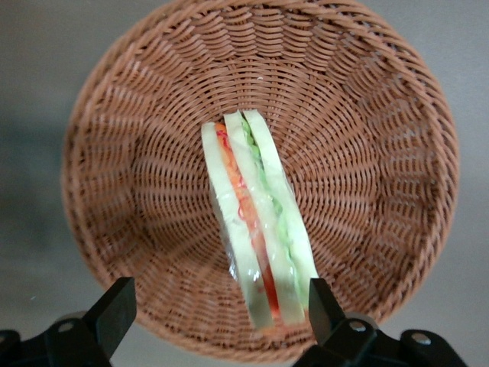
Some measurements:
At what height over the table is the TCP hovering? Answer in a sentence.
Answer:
The drop is 11.9 cm.
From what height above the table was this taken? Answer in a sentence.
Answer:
It's 26.3 cm up.
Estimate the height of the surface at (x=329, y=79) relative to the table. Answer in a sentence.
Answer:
Its height is 1.5 cm.
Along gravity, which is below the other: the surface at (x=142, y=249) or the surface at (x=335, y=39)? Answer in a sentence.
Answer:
It's the surface at (x=142, y=249).
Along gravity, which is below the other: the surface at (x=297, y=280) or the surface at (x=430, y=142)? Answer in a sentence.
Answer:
It's the surface at (x=430, y=142).
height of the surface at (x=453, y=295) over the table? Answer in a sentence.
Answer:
It's 0.0 cm up.
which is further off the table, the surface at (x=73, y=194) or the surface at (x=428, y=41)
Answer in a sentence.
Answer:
It's the surface at (x=73, y=194).
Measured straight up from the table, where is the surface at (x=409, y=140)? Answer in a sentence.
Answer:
It's 4.0 cm up.
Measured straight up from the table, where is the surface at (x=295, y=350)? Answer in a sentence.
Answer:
It's 5.4 cm up.
